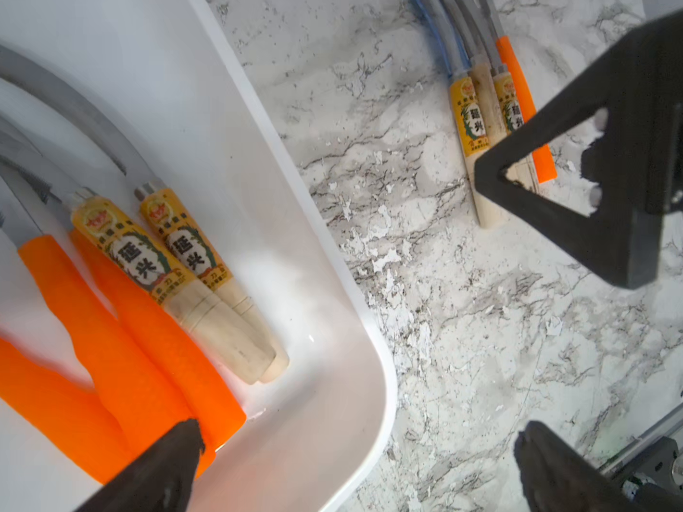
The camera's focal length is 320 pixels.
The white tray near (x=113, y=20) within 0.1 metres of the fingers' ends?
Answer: No.
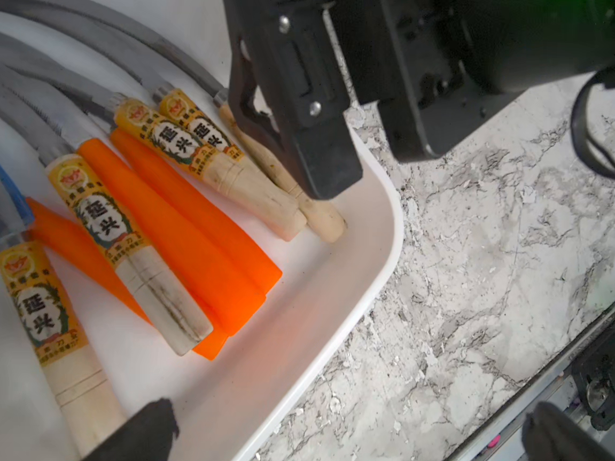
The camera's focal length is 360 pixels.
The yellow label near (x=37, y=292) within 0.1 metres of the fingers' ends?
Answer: No.
